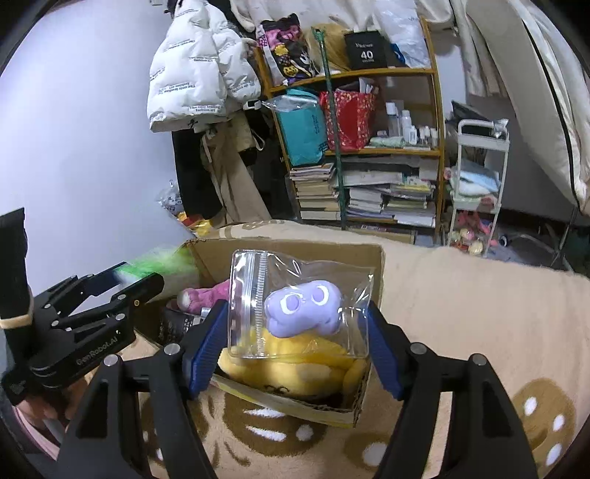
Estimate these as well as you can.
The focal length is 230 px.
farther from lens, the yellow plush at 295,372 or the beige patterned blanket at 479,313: the beige patterned blanket
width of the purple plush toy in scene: 2.6 cm
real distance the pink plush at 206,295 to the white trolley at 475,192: 81.8 cm
